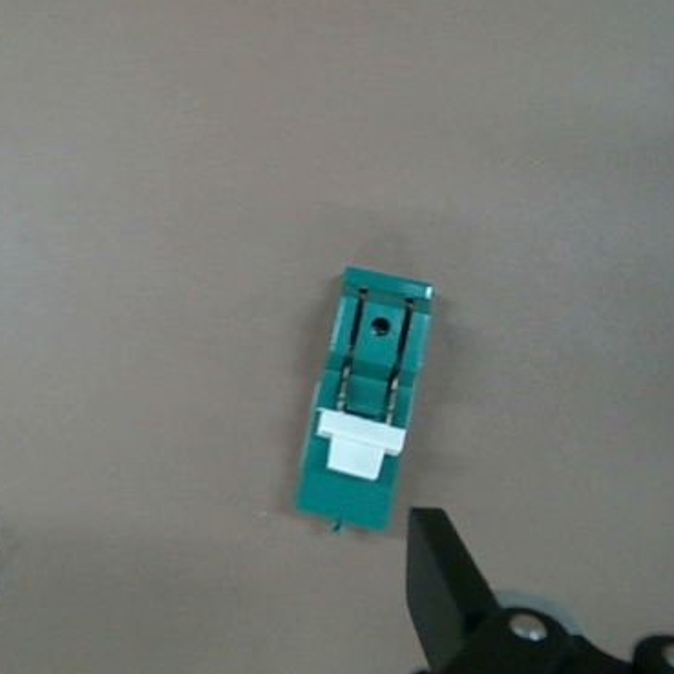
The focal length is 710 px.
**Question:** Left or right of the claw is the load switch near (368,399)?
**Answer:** right

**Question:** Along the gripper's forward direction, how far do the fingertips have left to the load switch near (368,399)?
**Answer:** 161 millimeters

